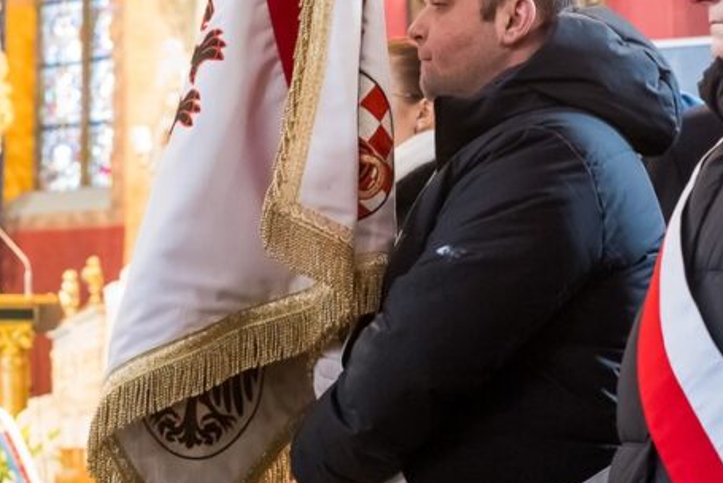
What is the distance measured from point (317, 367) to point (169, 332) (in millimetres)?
194

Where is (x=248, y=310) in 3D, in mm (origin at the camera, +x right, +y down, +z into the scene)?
(-144, 88, 2585)

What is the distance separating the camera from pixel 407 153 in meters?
3.36

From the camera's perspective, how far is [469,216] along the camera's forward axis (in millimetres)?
2271

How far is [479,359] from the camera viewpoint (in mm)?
2209

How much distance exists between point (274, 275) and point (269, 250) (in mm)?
115

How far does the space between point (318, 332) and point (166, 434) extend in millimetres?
252

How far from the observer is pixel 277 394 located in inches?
106

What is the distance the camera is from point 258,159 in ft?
8.78

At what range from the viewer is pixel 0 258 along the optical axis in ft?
52.7

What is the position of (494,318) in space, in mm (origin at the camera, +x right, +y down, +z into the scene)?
(144, 83, 2209)

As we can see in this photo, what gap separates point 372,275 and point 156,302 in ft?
0.90

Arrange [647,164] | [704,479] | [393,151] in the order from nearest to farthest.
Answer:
1. [704,479]
2. [393,151]
3. [647,164]

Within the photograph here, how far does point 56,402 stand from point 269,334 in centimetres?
898

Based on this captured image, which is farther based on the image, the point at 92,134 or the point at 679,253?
the point at 92,134

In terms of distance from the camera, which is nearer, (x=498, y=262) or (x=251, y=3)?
(x=498, y=262)

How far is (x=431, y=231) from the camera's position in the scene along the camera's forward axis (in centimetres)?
242

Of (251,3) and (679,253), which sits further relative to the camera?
(251,3)

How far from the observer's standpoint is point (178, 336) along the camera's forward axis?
2543 millimetres

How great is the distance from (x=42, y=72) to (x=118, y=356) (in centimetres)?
1392

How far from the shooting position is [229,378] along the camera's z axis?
2.62 m

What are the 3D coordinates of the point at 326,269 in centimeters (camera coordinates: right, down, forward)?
(-4, 3, 249)

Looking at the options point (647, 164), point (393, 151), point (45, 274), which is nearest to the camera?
point (393, 151)
